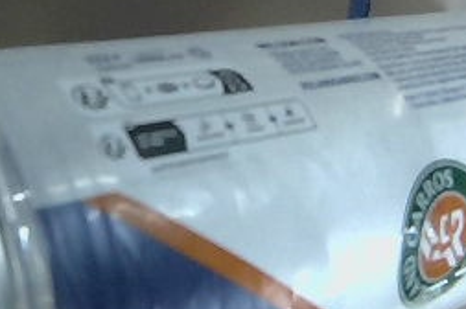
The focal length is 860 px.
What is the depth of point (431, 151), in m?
0.17
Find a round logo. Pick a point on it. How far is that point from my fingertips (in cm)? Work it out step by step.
Where the fingertips would meet: pixel (246, 242), depth ≈ 15.9 cm
Round logo: pixel (446, 206), depth ≈ 17.1 cm
Forward = object depth - fingertip depth = 17.1 - 15.9 = 1.2 cm
Right of the fingertips ≈ 4.0 cm
Down from the fingertips ≈ -0.4 cm
Straight-line distance = √(forward² + right² + down²) = √(1.2² + 4.0² + (-0.4)²) = 4.2 cm
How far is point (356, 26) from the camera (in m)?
0.20
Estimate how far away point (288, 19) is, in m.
0.24
